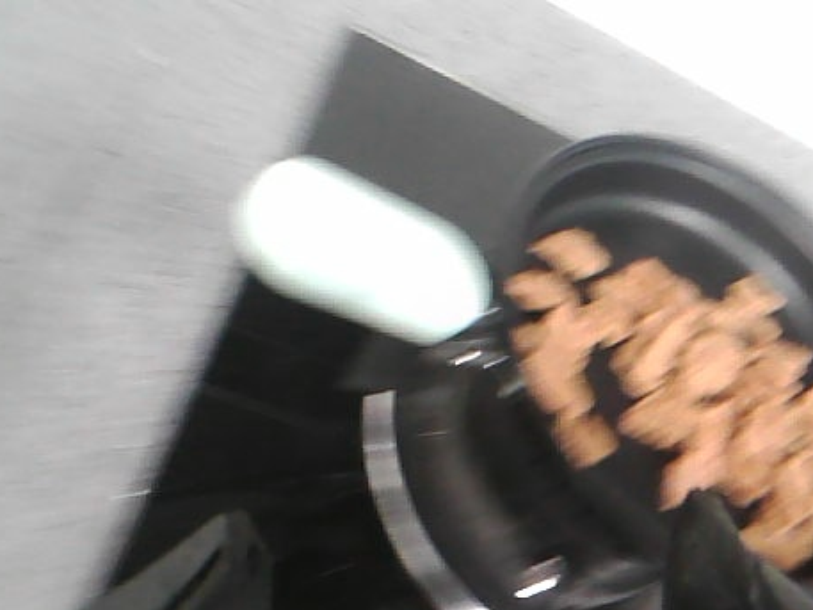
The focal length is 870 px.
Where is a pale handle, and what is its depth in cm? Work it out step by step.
Position in the image: (333, 240)
Endpoints: (242, 196), (479, 314)
Apparent span = √((479 − 242)² + (314 − 196)²) = 265 px
Actual span ≈ 6.1 cm
Depth = focal length × actual span ÷ apparent span = 870 × 6.1 ÷ 265 = 20.0 cm
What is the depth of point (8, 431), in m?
0.256
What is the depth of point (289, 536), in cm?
27.7
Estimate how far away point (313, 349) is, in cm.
31.3
